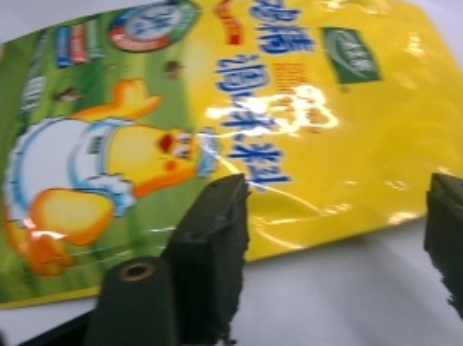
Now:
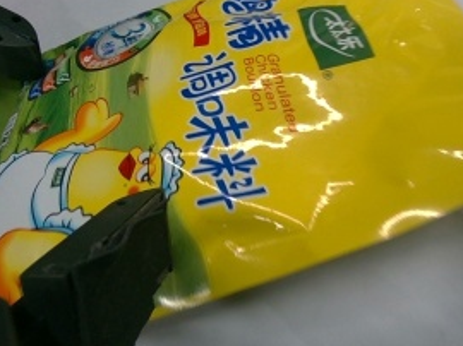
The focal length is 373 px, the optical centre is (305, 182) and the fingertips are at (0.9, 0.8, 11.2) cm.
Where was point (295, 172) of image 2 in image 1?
[314, 167]
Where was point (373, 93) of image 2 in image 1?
[379, 110]
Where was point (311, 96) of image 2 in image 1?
[329, 105]
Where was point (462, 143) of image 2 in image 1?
[445, 160]
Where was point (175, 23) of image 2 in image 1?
[208, 18]
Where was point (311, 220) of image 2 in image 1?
[325, 207]
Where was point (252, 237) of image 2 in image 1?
[276, 215]
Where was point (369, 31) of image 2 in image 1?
[379, 58]
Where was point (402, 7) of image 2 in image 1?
[405, 41]
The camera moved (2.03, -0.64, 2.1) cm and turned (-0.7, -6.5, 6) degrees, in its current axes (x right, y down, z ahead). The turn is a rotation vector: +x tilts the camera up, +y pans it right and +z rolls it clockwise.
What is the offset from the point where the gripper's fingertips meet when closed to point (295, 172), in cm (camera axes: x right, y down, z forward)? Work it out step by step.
Match in image 1: (314, 167)
Lens distortion: small
Without the rotation = (314, 167) rotated by (0.7, 6.5, -6) degrees = (355, 159)
Parallax in x = 355 - 295 = 60 px
Pixels from centre = 355 - 305 = 50 px
Depth = (focal length · move right - pixels from centre · move ahead) / parallax = (373 · 2.03 - 50 · 2.1) / 60 = (757.19 - 105) / 60 = 652.19 / 60 = 10.9 cm
Right of the camera = (x - centre x) · depth / focal length = (295 - 305) · 10.9 / 373 = -0.3 cm
Down from the camera = (y - centre y) · depth / focal length = (172 - 182) · 10.9 / 373 = -0.3 cm
Offset = (right, down, depth) - fingertips = (-0.3, -0.3, 10.9) - (0.9, 0.8, 11.2) = (-1.2, -1.1, -0.3) cm
Between the fingers? maybe
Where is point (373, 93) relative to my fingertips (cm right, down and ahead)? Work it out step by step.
Match in image 1: (379, 110)
Lens distortion: small
Without the rotation = (379, 110) rotated by (0.7, 6.5, -6) degrees = (416, 93)
Parallax in x = 416 - 373 = 43 px
Pixels from centre = 416 - 305 = 111 px
Depth = (focal length · move right - pixels from centre · move ahead) / parallax = (373 · 2.03 - 111 · 2.1) / 43 = (757.19 - 233.1) / 43 = 524.09 / 43 = 12.2 cm
Right of the camera = (x - centre x) · depth / focal length = (373 - 305) · 12.2 / 373 = 2.2 cm
Down from the camera = (y - centre y) · depth / focal length = (93 - 182) · 12.2 / 373 = -2.9 cm
Offset = (right, down, depth) - fingertips = (2.2, -2.9, 12.2) - (0.9, 0.8, 11.2) = (1.3, -3.7, 1.0) cm
Between the fingers? no
